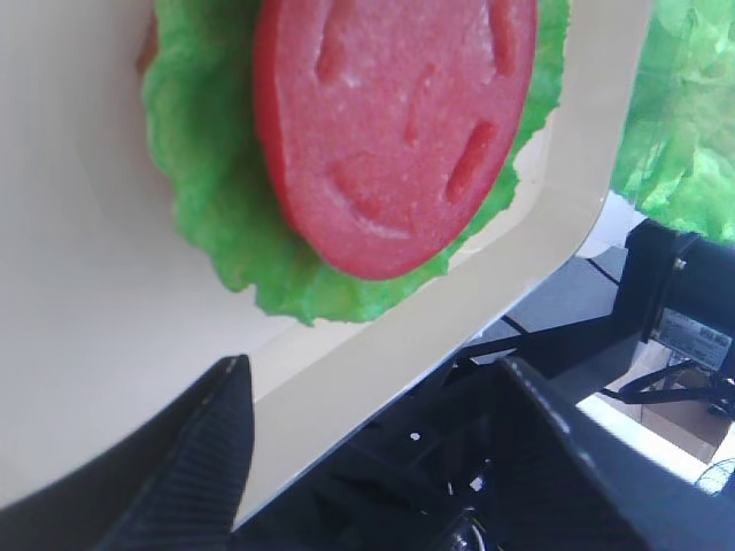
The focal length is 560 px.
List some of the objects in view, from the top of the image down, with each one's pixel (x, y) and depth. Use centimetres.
1. green lettuce leaf: [198, 86], 9.2 cm
2. red tomato slice: [384, 126], 11.2 cm
3. green lettuce leaf: [675, 160], 25.2 cm
4. white tray: [107, 315], 12.5 cm

